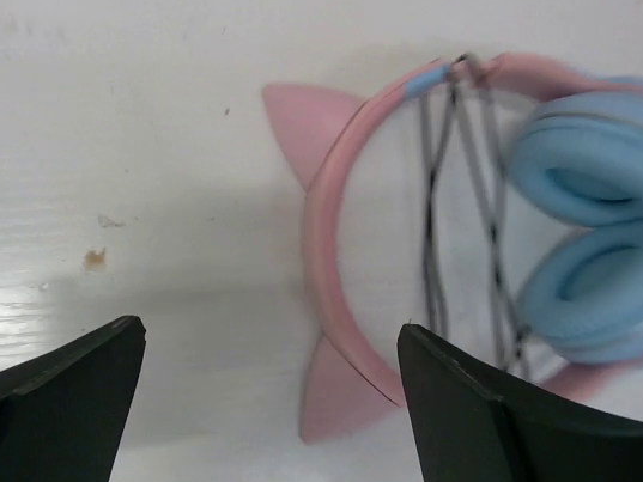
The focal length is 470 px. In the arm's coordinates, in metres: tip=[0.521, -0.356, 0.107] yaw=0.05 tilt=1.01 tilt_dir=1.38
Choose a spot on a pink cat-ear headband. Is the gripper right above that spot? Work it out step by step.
Pink cat-ear headband: pixel (323, 127)
Where the gripper would land: (219, 326)
Error right in the picture ≈ 0.048 m
Error up in the picture ≈ 0.098 m
Picture right, in the arm's axes = (cos(yaw), sin(yaw)) = (cos(0.05), sin(0.05)) = (0.999, 0.050)
Picture up, in the arm's axes = (-sin(yaw), cos(yaw)) = (-0.050, 0.999)
Move = error right × picture right + error up × picture up = 0.048 × (0.999, 0.050) + 0.098 × (-0.050, 0.999) = (0.043, 0.100) m
Target = tip + move = (0.521, -0.356) + (0.043, 0.100) = (0.564, -0.256) m
Distance to move = √(0.043² + 0.100²) = 0.109 m
Lined up (within 0.02 m)? 0.109 ≥ 0.02, so no
